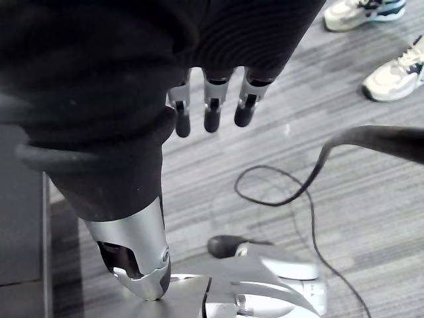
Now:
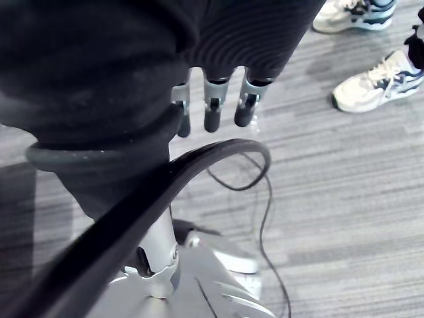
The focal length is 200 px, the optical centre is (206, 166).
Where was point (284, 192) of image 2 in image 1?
[334, 191]
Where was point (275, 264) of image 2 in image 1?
[341, 269]
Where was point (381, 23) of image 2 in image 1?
[396, 13]
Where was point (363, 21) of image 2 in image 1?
[377, 14]
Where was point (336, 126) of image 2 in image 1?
[373, 117]
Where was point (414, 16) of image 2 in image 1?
out of view
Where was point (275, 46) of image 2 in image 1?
on the gripper
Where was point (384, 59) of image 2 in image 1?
[413, 45]
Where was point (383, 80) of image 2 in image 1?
[416, 64]
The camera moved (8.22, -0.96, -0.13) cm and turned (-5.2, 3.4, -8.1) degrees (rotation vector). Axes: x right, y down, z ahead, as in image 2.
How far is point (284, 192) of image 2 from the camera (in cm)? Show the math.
Match in image 1: (334, 191)
Lens distortion: small
With the camera's turn undone = (334, 191) rotated by (5.2, -3.4, 8.1) degrees = (313, 188)
Parallax in x = 313 - 284 = 29 px
Pixels from centre = 313 - 206 = 107 px
Depth = (focal length * move right - pixels from centre * move ahead) / parallax = (200 * 8.22 - 107 * (-0.13)) / 29 = (1644 - (-13.91)) / 29 = 1657.91 / 29 = 57.2 cm
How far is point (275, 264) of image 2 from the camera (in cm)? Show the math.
Match in image 1: (341, 269)
Lens distortion: small
With the camera's turn undone = (341, 269) rotated by (5.2, -3.4, 8.1) degrees = (306, 260)
Parallax in x = 306 - 275 = 31 px
Pixels from centre = 306 - 206 = 100 px
Depth = (focal length * move right - pixels from centre * move ahead) / parallax = (200 * 8.22 - 100 * (-0.13)) / 31 = (1644 - (-13)) / 31 = 1657 / 31 = 53.5 cm
